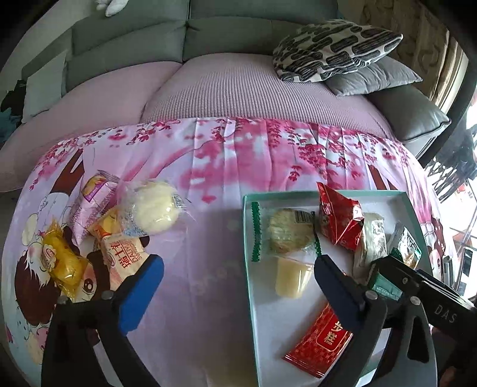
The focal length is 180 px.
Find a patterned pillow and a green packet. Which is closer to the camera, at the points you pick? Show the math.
Patterned pillow: at (317, 59), depth ≈ 34.2 cm
Green packet: at (282, 231), depth ≈ 18.1 cm
Depths: 18.1 < 34.2
Closer to the camera: green packet
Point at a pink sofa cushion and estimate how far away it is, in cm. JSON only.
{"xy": [113, 98], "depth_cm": 39.8}
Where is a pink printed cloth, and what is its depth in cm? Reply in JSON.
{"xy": [193, 338], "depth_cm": 14.3}
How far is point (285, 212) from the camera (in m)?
0.19
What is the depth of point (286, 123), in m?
0.33
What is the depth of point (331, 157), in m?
0.28
